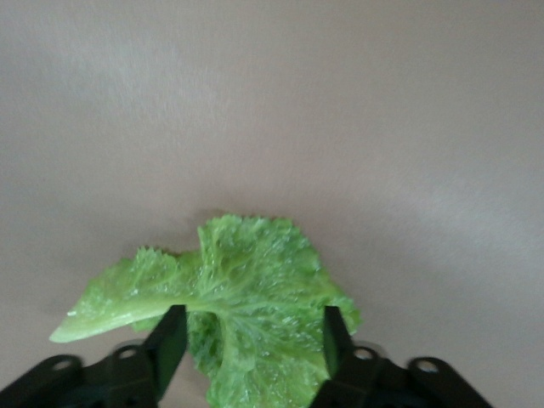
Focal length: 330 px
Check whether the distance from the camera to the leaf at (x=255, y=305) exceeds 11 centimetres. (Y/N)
Y
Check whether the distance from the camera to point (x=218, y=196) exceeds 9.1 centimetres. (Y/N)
Y
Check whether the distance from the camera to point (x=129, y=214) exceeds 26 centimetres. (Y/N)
N
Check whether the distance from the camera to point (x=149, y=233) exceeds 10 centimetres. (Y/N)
Y
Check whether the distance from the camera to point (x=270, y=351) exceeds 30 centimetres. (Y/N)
N
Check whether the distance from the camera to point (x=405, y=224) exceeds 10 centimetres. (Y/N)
Y
